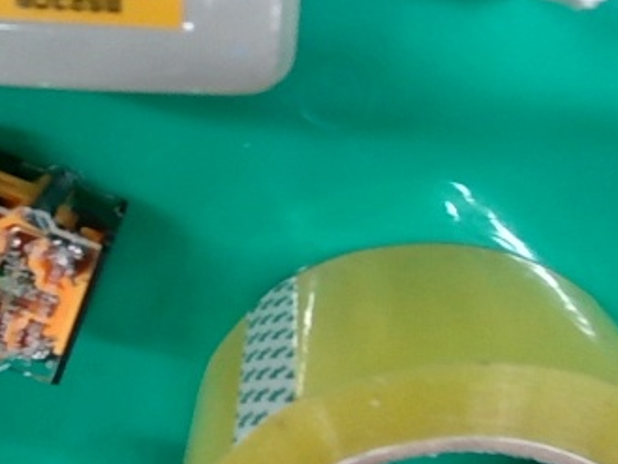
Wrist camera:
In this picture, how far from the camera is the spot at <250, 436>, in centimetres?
12.4 centimetres
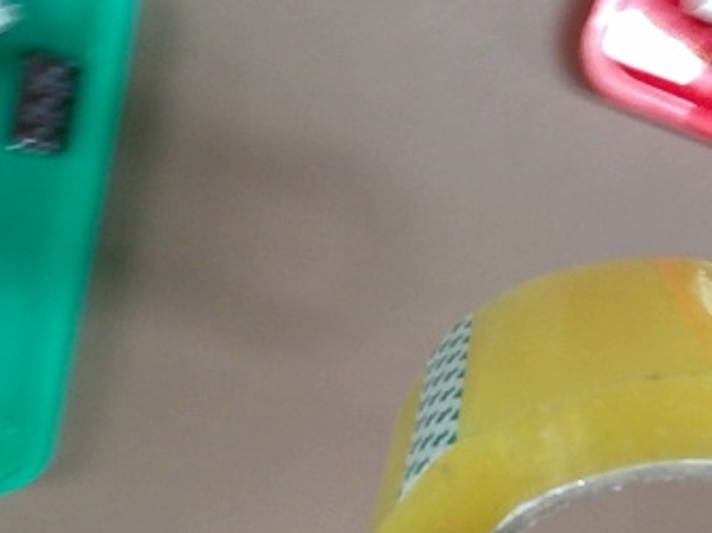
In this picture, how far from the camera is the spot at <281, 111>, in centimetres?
49.3 centimetres
